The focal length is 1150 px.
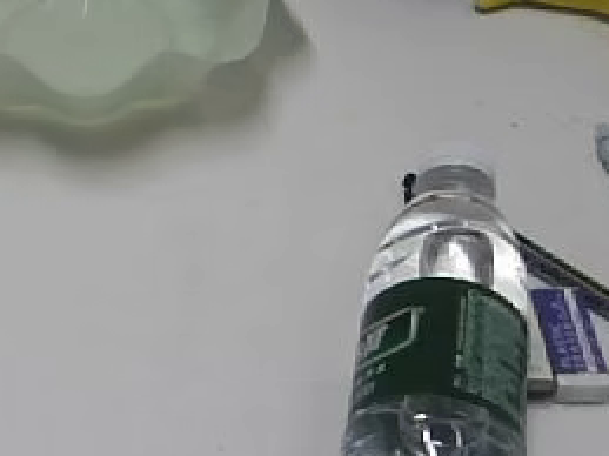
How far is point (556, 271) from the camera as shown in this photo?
1.632 feet

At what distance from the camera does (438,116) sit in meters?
0.571

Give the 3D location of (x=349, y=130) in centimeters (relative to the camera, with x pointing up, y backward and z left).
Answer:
(4.6, -56.0, -2.1)

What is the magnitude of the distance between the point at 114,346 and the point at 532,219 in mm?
193

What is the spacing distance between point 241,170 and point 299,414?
13.9 cm

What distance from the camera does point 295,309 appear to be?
0.477 m

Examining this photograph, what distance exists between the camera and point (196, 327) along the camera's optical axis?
46.5 centimetres

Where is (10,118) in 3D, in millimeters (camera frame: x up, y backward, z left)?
(54, -549, 142)

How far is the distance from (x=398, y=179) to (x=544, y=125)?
81 millimetres

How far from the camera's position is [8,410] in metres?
0.428

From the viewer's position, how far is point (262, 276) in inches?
19.22

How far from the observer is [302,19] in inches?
24.47

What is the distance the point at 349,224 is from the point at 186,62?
0.332ft

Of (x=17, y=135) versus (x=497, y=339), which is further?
(x=17, y=135)

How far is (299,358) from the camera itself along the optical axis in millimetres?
459

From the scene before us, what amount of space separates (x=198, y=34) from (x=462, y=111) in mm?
138

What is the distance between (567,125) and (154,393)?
0.248 meters

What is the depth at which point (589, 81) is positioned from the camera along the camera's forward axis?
0.598 metres

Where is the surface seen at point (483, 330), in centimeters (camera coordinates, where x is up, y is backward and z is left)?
(-3.5, -40.4, -5.9)
